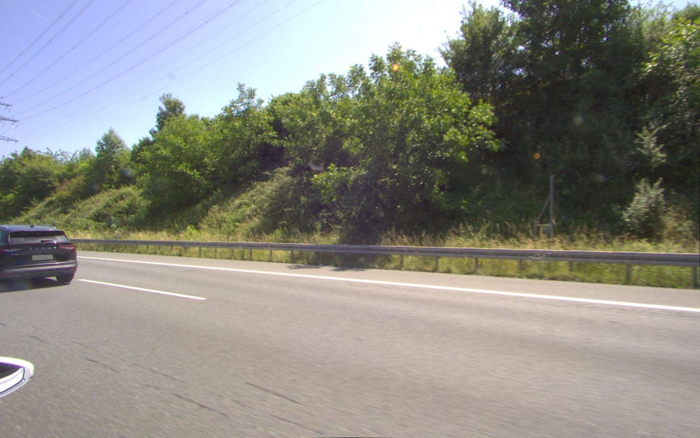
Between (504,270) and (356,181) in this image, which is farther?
(356,181)

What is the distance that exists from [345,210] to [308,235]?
8.33 feet

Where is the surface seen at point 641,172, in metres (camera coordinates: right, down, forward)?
(11.52, -2.03, 14.16)

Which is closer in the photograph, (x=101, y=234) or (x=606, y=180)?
(x=606, y=180)

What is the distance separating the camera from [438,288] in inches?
350

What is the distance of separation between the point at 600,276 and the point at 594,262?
1.19ft

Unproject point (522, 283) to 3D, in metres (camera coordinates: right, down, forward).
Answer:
(4.62, 1.48, 9.63)

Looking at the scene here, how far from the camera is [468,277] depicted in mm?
10920

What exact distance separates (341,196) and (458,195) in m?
6.03

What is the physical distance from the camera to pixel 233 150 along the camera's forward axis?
28.6 metres

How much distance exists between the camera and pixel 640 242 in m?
10.9

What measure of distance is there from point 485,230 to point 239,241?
11.8 meters

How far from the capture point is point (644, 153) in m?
13.6

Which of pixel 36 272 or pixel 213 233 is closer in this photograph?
pixel 36 272

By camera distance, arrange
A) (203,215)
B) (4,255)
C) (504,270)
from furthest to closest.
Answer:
(203,215)
(504,270)
(4,255)

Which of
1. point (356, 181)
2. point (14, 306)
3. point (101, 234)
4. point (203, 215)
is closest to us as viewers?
point (14, 306)

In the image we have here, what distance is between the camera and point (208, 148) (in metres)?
27.2

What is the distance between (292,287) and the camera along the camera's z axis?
29.5 feet

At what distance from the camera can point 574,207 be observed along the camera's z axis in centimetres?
1448

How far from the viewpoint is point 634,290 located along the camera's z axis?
854cm

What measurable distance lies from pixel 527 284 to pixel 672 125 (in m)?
10.6

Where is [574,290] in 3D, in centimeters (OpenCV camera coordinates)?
(535, 149, 858)

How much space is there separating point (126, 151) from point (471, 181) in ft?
149
